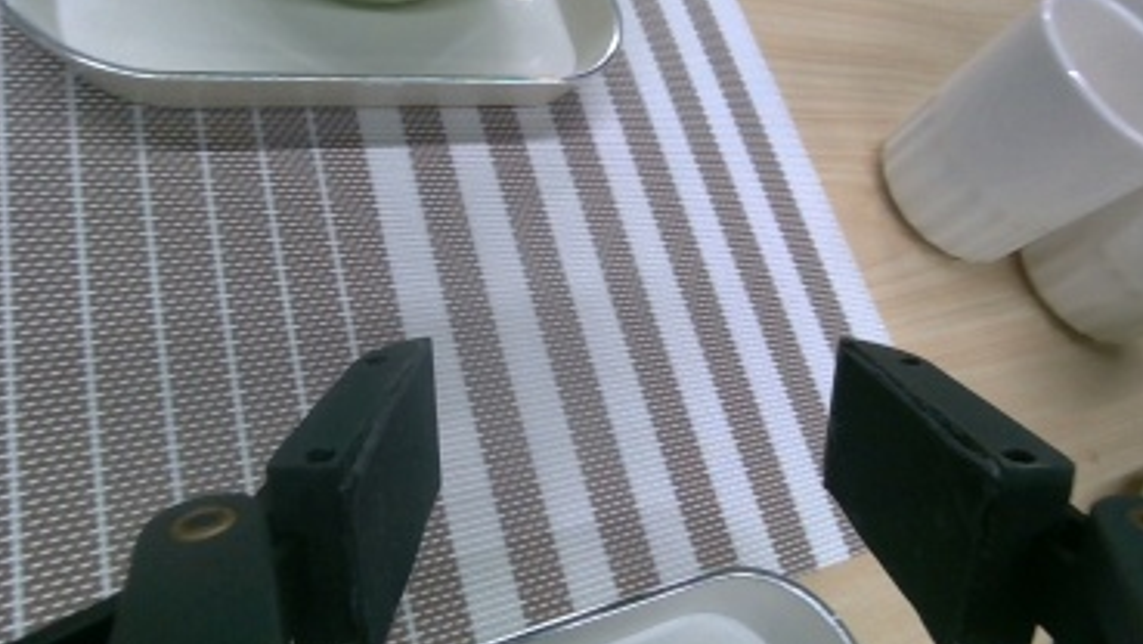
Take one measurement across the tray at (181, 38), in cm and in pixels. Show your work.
Actual span: about 14.0 cm
Edge pixels: (38, 40), (617, 40)
Span in the image = 617 - 38 = 579 px
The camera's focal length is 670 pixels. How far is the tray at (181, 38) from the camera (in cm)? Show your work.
Distance from the camera = focal length * actual span / span in the image = 670 * 14.0 / 579 = 16.2 cm
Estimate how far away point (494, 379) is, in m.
0.16
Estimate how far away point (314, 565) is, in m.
0.07
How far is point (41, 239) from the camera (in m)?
0.14
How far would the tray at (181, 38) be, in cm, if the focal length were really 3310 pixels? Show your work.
Distance from the camera = focal length * actual span / span in the image = 3310 * 14.0 / 579 = 80.0 cm
